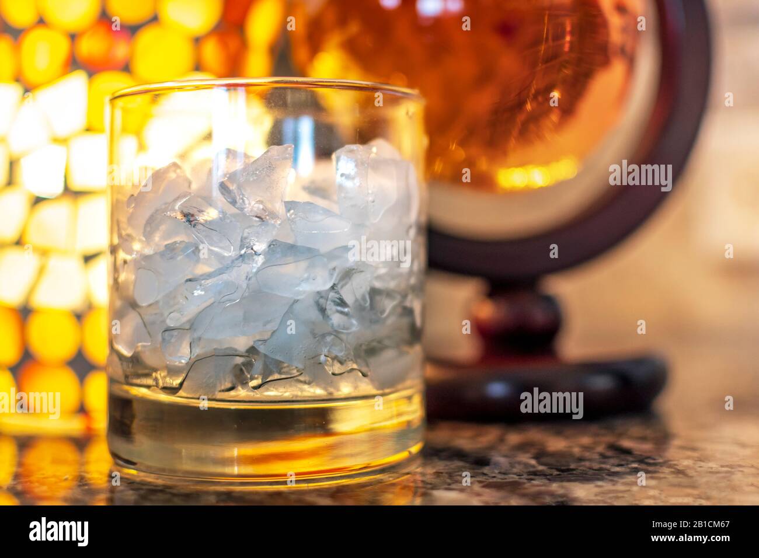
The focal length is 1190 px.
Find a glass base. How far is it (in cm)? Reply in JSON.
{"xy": [263, 436], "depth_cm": 29.7}
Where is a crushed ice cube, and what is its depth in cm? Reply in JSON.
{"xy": [293, 270], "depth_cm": 29.8}
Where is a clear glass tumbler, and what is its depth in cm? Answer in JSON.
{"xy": [265, 279], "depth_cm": 29.8}
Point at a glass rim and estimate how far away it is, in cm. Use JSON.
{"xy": [265, 84], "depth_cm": 30.3}
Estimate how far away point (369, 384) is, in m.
0.311
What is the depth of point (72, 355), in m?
0.377
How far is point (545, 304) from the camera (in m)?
0.436
